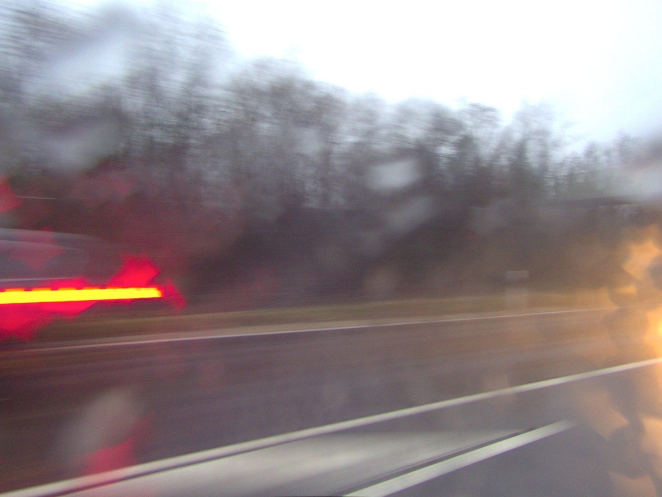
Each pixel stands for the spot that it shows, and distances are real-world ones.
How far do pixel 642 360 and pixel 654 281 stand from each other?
56.3ft

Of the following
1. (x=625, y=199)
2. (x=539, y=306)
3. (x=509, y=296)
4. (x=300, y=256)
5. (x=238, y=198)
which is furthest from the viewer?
(x=625, y=199)

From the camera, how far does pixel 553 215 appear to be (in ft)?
67.4

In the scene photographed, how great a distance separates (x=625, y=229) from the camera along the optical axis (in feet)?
95.6

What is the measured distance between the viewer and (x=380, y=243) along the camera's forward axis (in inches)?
742

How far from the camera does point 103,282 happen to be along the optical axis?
3.81 m

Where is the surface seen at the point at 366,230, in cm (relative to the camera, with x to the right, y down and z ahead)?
(184, -91, 2111)

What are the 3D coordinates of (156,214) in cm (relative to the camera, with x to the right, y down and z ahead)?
(-658, -123, 1524)

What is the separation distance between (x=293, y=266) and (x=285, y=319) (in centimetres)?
629

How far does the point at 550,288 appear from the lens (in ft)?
56.7

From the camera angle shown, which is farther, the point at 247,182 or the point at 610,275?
the point at 610,275

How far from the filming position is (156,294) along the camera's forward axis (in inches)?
159

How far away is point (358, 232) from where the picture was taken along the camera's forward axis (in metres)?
20.7

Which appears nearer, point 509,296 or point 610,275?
point 509,296

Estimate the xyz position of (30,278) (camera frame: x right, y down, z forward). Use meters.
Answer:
(-2.64, 0.25, 3.53)

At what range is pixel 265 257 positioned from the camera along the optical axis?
50.5ft

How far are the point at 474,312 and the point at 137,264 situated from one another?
8.73m

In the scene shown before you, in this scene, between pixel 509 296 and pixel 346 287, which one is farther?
pixel 346 287

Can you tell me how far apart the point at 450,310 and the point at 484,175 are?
582 inches

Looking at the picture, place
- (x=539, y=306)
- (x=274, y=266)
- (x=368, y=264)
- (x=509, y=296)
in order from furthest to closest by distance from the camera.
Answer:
1. (x=368, y=264)
2. (x=274, y=266)
3. (x=509, y=296)
4. (x=539, y=306)

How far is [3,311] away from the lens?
3.34 m

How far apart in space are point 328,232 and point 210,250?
24.9 feet

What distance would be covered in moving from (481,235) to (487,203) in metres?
4.35
